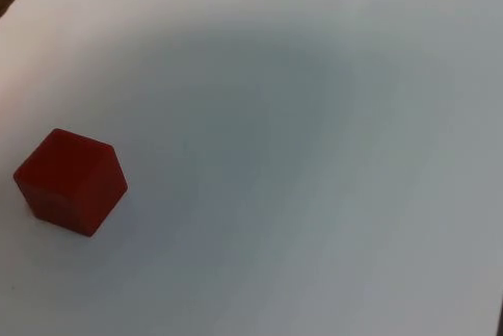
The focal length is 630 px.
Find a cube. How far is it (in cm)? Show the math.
Location: (72, 180)
Endpoints: (35, 152), (111, 209)
Apparent size = √((111 - 35)² + (209 - 152)²) = 95 px
True size ≈ 6.7 cm
Distance from the camera = focal length × true size / apparent size = 630 × 6.7 / 95 = 44.4 cm
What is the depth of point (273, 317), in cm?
41.4
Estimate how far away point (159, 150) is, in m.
0.52
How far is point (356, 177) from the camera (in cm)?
49.0
